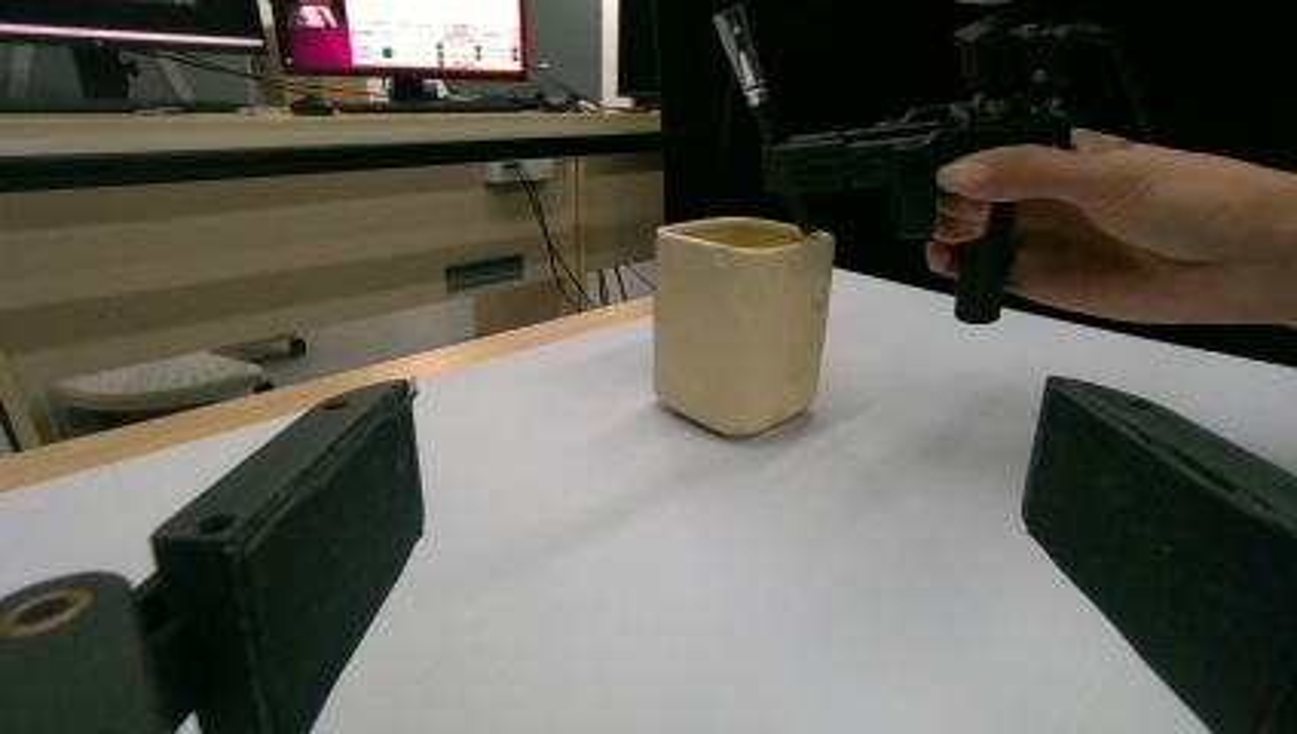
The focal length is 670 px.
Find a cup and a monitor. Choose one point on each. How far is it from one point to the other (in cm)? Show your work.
Cup: pixel (741, 267), depth ≈ 33.3 cm
Monitor: pixel (417, 41), depth ≈ 164.0 cm
Difference across the image ≈ 98.2 cm
Depth difference = 164.0 − 33.3 = 130.7 cm
Total distance = √(difference across the image² + depth difference²) = √(98.2² + 130.7²) = 163.5 cm
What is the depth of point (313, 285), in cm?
137.4
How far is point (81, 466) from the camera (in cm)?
37.4
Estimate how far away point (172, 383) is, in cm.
161.2
